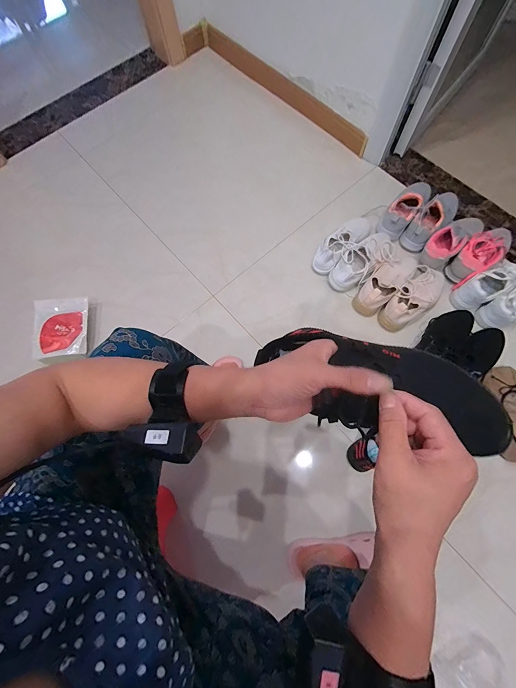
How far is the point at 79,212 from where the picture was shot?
42.07 inches

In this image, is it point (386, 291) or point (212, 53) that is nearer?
point (386, 291)

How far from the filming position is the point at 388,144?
101.7cm

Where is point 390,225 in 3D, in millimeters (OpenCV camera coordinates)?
(413, -369, 935)

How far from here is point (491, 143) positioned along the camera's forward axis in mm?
1152

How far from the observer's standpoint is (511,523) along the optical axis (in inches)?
29.27

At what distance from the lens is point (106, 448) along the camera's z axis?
38.0 centimetres

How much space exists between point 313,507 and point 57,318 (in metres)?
0.881

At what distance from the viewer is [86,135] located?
3.759 feet

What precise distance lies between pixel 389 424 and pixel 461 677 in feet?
2.491

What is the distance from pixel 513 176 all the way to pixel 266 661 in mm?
1513

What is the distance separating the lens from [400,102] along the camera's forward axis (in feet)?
2.888

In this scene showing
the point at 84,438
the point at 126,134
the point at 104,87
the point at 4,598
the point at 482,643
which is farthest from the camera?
the point at 104,87

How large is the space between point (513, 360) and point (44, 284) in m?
1.518

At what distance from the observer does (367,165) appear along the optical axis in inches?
42.43

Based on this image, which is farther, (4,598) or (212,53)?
(212,53)

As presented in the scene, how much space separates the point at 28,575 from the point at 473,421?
1.241 ft

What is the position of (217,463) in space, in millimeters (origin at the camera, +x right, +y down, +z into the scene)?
(-106, 312, 783)

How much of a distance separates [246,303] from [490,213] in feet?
2.822

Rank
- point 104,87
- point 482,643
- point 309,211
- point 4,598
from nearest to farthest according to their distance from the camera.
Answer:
point 4,598 → point 482,643 → point 309,211 → point 104,87

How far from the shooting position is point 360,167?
3.533ft

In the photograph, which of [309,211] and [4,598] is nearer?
[4,598]

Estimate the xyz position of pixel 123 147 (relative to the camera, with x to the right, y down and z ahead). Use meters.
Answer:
(-0.506, -0.736, 1.125)
